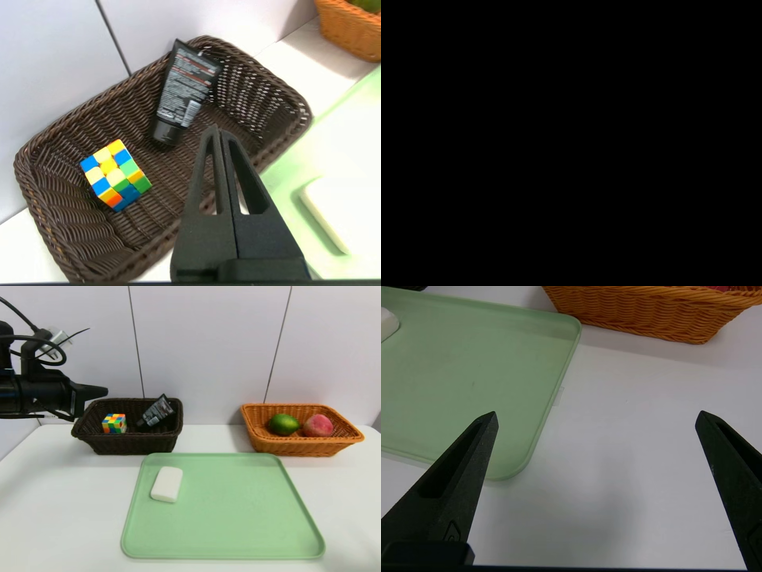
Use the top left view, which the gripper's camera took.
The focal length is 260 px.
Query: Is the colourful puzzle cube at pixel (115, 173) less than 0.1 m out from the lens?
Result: no
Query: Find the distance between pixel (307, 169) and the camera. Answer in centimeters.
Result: It's about 33.9 cm away.
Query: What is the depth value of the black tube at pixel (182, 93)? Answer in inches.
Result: The black tube at pixel (182, 93) sits about 13.3 in away.
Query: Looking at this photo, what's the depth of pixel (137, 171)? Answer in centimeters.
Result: Estimated at 30.0 cm.
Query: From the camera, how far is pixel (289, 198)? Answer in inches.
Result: The camera is 12.7 in from pixel (289, 198).
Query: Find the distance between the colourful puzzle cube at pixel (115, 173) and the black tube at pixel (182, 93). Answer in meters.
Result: Looks like 0.133 m.
